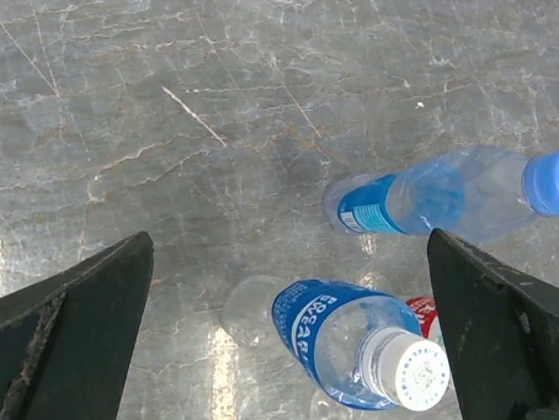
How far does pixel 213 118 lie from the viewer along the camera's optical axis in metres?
0.393

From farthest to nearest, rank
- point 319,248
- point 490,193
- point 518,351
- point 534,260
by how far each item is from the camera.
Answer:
point 534,260 → point 319,248 → point 490,193 → point 518,351

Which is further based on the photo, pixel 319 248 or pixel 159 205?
pixel 319 248

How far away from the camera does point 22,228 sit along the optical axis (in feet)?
1.098

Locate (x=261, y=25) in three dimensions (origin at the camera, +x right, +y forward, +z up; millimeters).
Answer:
(-16, 414, 162)

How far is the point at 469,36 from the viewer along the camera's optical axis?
0.512 metres

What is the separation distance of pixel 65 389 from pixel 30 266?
27.0 centimetres

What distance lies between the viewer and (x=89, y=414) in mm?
109

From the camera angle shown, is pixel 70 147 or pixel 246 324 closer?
pixel 70 147

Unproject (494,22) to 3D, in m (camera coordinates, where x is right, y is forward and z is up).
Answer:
(0.246, 0.530, 0.214)

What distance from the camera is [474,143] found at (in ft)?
1.657

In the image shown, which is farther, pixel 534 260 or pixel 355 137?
pixel 534 260

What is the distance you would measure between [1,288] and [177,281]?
0.117 metres

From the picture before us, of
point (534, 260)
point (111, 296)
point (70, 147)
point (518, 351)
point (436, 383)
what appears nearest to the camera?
point (518, 351)

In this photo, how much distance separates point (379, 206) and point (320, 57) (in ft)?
0.575

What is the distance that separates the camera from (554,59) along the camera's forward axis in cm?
56.7

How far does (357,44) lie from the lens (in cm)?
45.3

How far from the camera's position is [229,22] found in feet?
1.321

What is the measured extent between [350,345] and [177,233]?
194 mm

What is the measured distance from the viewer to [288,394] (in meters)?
0.405

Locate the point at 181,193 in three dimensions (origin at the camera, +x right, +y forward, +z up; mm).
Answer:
(-76, 379, 13)

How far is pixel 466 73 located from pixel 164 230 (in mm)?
358

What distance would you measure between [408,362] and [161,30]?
0.310 m
